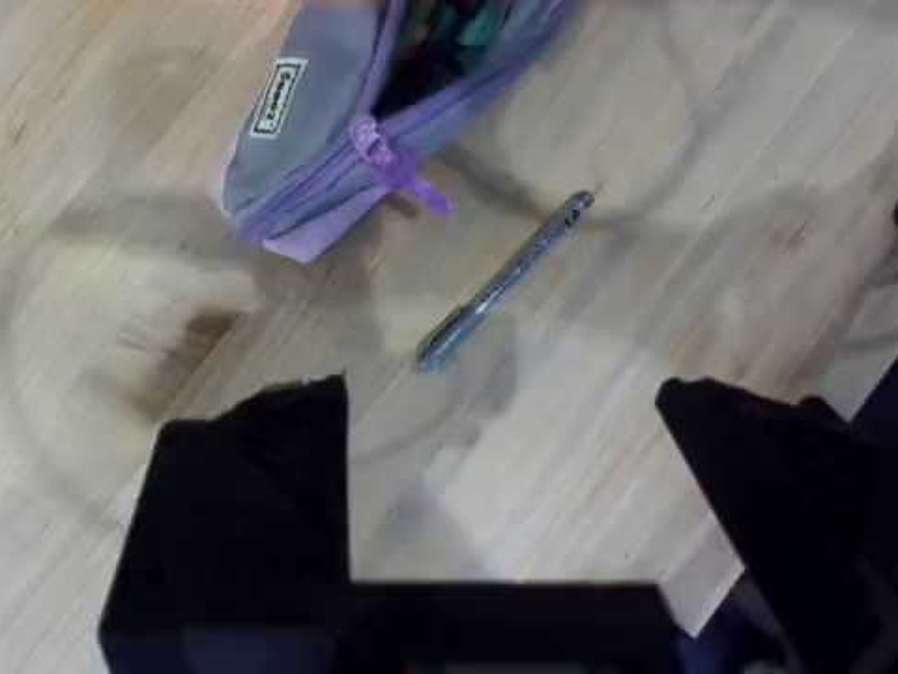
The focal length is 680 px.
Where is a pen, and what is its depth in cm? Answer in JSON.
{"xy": [507, 281], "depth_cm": 39.7}
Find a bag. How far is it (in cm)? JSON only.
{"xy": [356, 115], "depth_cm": 28.7}
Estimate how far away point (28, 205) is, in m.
0.355
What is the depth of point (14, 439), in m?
0.362
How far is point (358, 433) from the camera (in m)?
0.394
